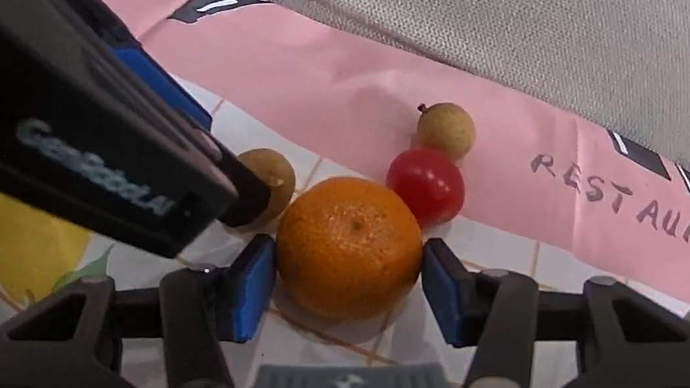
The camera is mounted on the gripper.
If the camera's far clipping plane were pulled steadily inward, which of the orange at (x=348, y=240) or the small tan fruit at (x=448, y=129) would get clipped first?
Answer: the small tan fruit
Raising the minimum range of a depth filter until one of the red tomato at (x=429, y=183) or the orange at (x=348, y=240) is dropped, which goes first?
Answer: the orange
